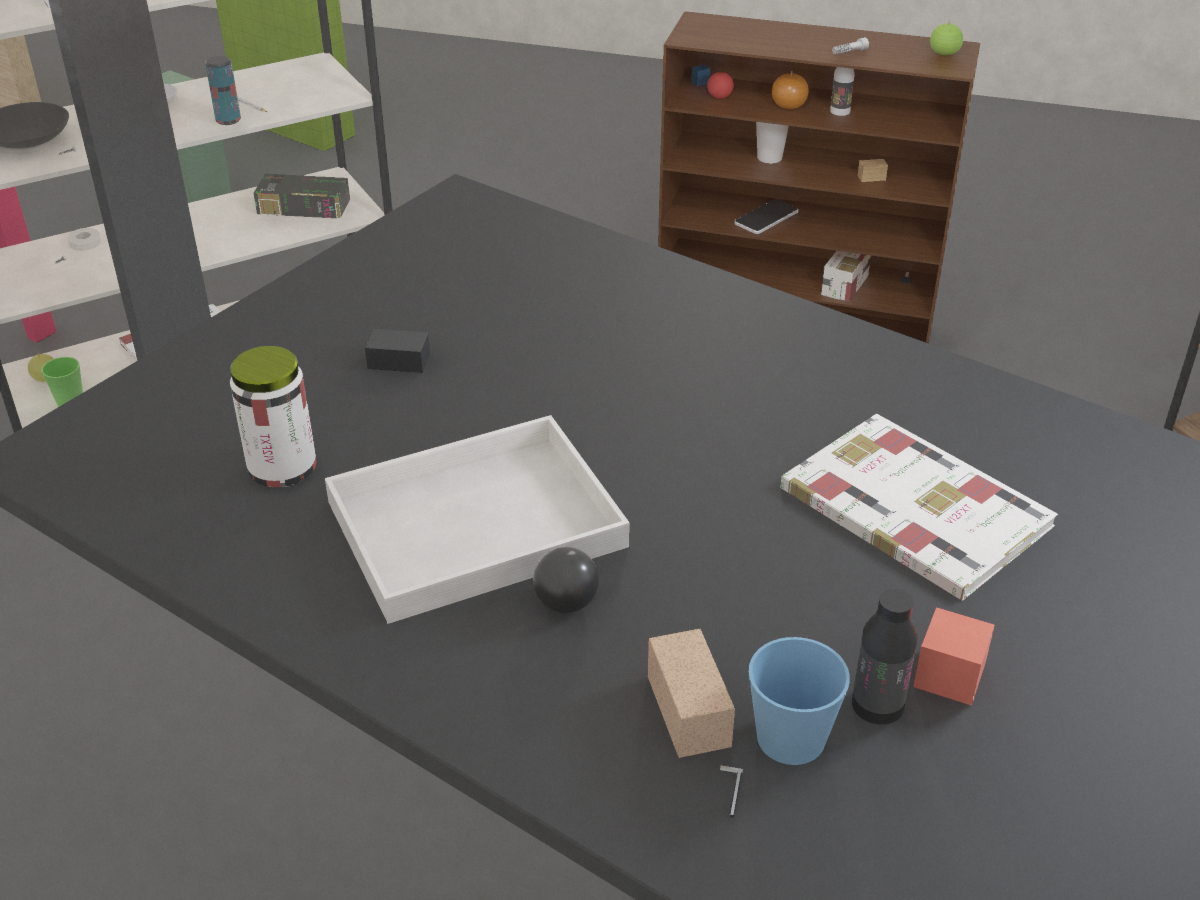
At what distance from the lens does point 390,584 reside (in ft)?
4.858

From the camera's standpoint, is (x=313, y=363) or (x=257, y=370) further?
(x=313, y=363)

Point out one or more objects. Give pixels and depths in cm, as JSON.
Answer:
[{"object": "ball", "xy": [566, 579], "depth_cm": 140.9}, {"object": "tray", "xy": [472, 515], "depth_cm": 156.6}]

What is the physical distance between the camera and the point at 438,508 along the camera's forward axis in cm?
157.5

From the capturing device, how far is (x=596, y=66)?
4.671 meters

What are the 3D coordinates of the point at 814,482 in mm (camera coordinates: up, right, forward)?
(-36, 239, 1587)

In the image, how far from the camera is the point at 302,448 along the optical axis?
5.209ft

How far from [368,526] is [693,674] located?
432 mm

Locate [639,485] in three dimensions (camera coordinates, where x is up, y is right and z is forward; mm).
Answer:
(-40, 45, 1611)

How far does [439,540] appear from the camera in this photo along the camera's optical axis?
1534 millimetres

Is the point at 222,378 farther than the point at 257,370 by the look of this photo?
Yes

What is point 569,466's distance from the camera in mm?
1626

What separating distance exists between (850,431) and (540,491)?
0.370 metres

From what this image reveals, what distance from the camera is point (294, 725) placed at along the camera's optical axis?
2.484 meters

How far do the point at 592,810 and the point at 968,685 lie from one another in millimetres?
376

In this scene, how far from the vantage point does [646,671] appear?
4.558ft

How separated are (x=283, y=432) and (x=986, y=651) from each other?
771 millimetres

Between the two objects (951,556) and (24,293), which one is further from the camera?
(24,293)
